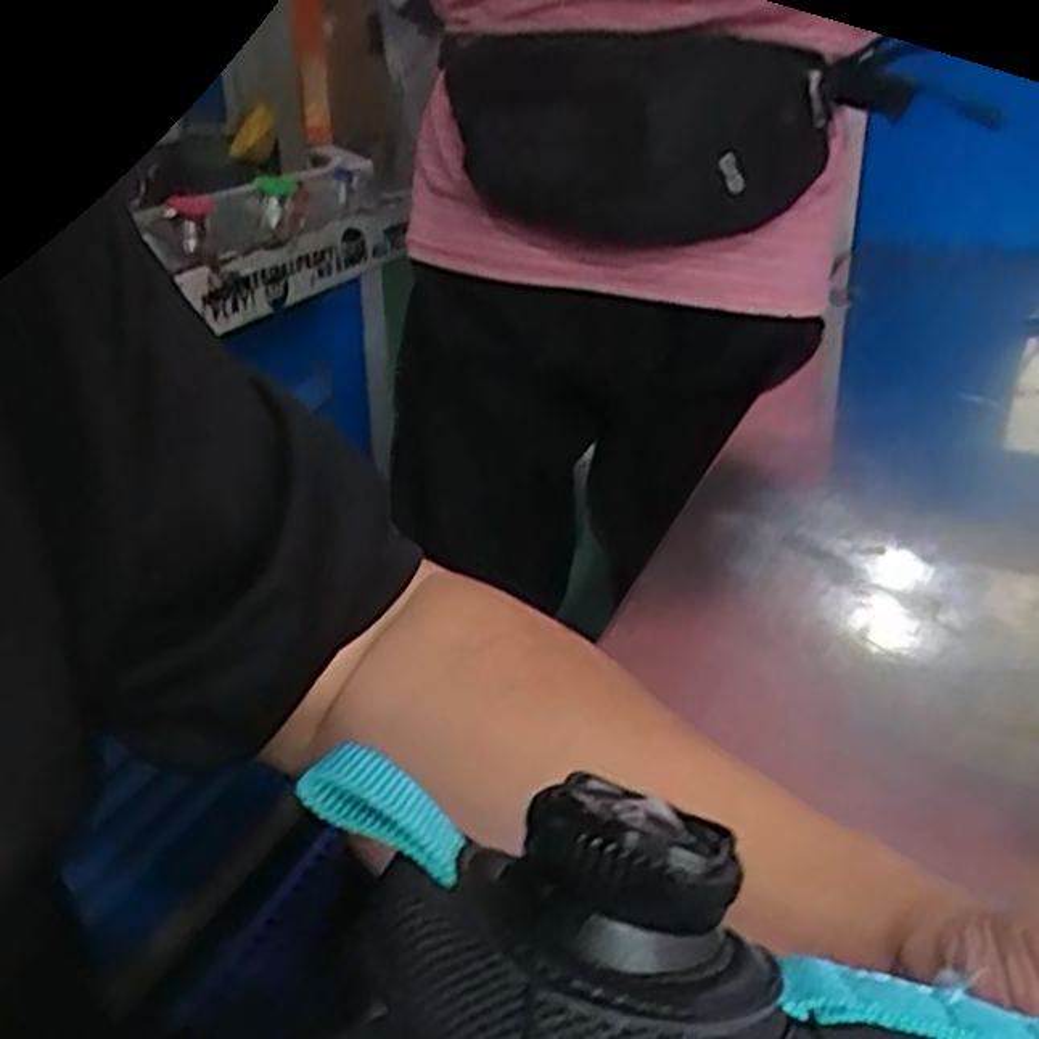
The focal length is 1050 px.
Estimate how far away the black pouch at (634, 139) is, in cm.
73.1
